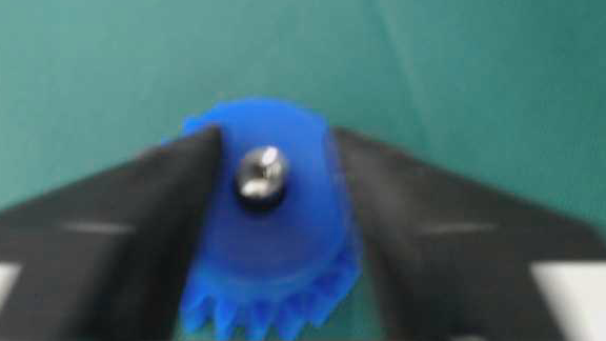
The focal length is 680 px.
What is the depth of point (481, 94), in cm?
23.5
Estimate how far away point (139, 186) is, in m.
0.10
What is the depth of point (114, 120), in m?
0.22
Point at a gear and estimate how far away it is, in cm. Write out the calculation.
Location: (277, 265)
Opposite edges: (268, 332), (274, 102)
Size in the image = √((274 − 268)² + (332 − 102)²) = 230 px
True size ≈ 5.7 cm
Depth = focal length × true size / size in the image = 680 × 5.7 / 230 = 16.9 cm
